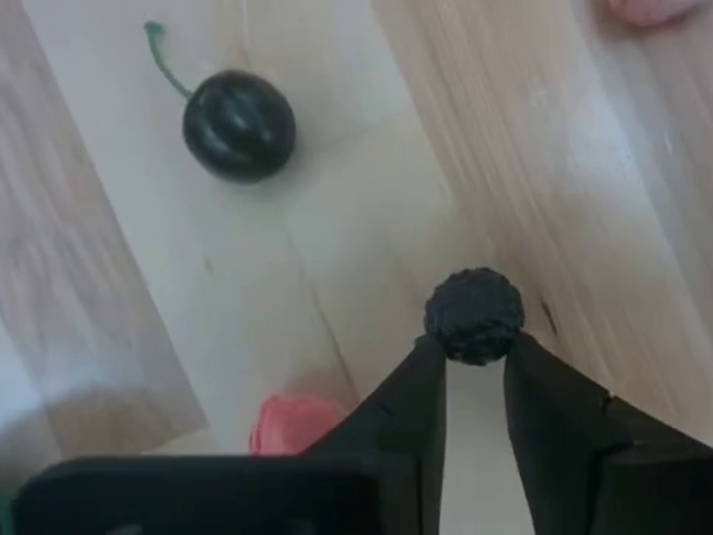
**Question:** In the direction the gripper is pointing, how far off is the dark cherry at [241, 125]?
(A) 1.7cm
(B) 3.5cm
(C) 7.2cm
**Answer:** (A)

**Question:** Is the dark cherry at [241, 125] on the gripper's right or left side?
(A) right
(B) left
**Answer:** (B)

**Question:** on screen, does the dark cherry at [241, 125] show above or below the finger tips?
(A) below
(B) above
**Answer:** (B)

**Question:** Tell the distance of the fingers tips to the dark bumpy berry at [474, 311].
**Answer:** 1.0cm

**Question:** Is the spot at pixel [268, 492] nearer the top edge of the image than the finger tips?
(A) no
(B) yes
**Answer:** (A)

